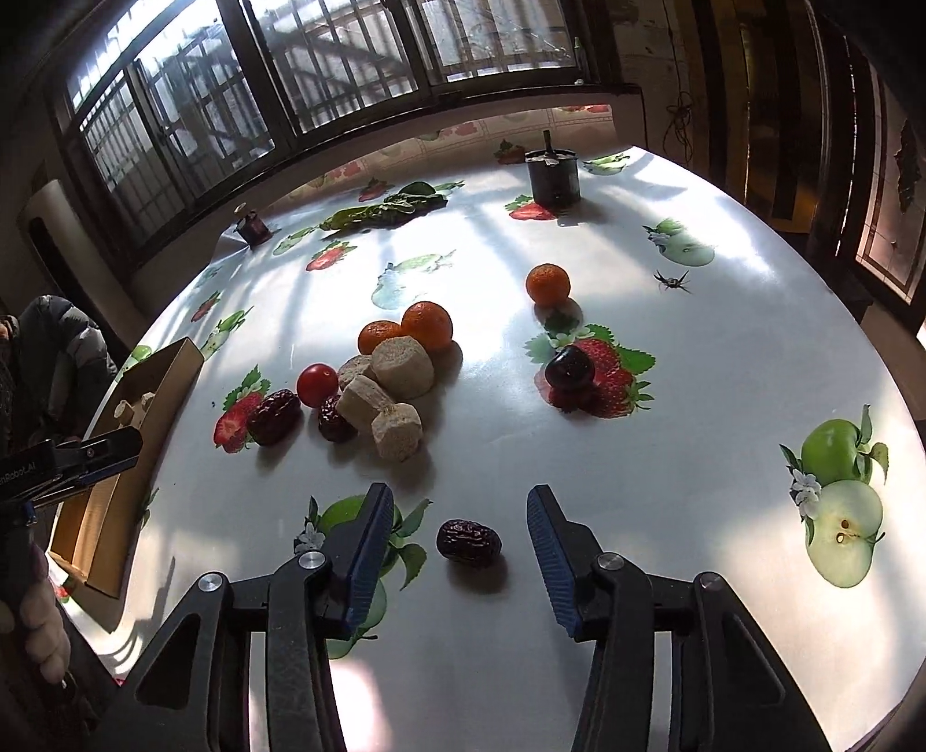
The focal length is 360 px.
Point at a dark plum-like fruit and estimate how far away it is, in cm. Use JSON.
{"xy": [464, 541], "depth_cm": 13.9}
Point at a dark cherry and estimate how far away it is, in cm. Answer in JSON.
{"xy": [570, 372], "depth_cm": 17.8}
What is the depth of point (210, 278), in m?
0.585
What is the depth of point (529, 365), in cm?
21.1
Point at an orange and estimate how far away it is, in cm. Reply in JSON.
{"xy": [548, 286], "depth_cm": 22.4}
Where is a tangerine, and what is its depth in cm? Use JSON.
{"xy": [374, 332], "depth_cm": 22.9}
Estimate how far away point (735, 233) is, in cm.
20.6
